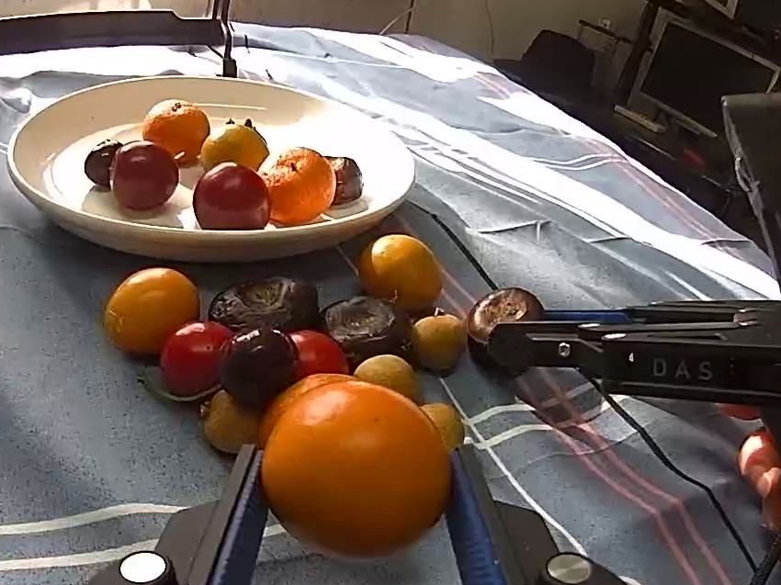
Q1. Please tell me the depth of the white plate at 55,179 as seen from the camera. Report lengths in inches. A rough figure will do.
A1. 12in.

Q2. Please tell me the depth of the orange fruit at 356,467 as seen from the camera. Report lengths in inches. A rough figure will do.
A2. 4in.

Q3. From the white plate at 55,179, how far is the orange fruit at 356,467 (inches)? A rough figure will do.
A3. 11in.

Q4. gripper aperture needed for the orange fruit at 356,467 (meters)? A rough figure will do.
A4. 0.04m.

